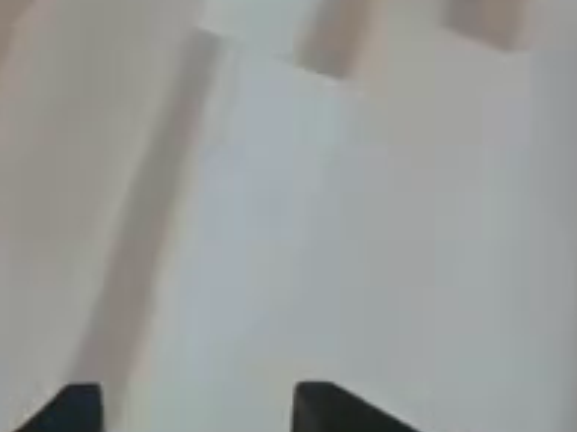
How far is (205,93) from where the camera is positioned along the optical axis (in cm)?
26.0

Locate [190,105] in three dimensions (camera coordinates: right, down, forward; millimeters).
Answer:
(-27, -30, 258)

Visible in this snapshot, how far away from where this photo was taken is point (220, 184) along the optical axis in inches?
9.93

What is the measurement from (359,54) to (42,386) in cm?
12.7

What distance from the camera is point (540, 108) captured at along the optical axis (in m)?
0.28

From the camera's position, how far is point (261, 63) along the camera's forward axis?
26.7 cm

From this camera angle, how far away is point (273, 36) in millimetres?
271

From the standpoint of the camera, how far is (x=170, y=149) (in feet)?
0.83

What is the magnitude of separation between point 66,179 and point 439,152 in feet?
0.33

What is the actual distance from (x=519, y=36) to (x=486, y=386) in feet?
0.34

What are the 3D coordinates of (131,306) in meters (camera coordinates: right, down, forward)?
(-0.039, 0.022, 0.235)

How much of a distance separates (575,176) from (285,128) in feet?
0.27

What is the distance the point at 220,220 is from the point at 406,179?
53 mm

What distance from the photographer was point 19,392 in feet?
0.72

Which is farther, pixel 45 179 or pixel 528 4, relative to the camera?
pixel 528 4

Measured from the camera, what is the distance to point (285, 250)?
25.1cm

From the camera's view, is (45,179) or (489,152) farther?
(489,152)

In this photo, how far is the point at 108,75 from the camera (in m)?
0.25

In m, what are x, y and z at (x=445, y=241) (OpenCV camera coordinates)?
(0.040, 0.007, 0.263)

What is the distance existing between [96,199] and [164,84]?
38 mm
